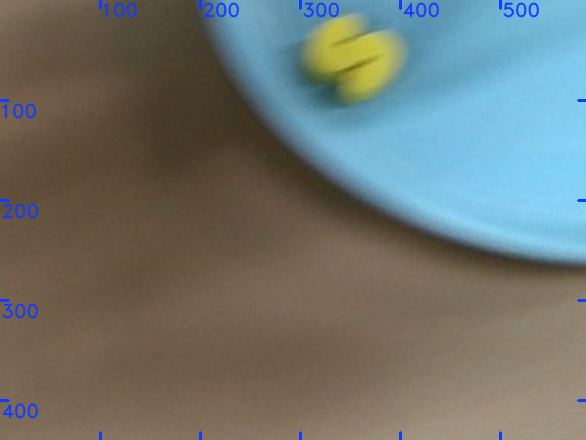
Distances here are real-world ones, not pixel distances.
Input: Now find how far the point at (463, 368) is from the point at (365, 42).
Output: ~92 mm
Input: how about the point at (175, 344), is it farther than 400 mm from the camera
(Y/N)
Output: N
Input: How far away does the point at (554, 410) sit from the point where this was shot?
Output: ~194 mm
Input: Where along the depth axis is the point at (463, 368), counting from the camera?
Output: ~196 mm
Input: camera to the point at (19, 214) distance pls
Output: ~206 mm
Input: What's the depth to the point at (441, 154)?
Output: ~207 mm
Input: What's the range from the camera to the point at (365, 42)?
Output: ~212 mm
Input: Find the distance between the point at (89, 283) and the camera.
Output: ~200 mm
